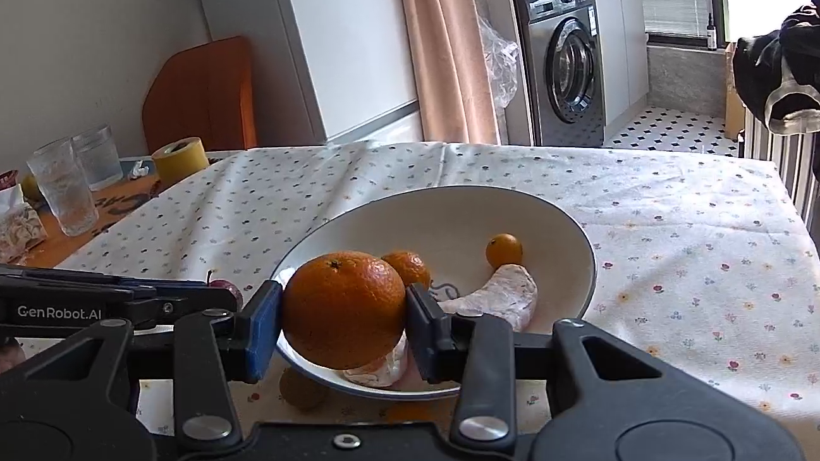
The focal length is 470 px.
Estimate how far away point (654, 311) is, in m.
0.232
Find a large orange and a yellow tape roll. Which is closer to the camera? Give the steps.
Large orange: at (344, 301), depth ≈ 12.1 cm
Yellow tape roll: at (179, 159), depth ≈ 64.3 cm
Compare the depths: 12.1 < 64.3
Answer: large orange
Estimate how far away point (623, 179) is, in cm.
37.9
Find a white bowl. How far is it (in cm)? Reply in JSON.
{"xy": [446, 224], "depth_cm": 34.9}
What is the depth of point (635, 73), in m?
2.145
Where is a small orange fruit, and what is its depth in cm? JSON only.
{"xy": [502, 250], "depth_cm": 29.6}
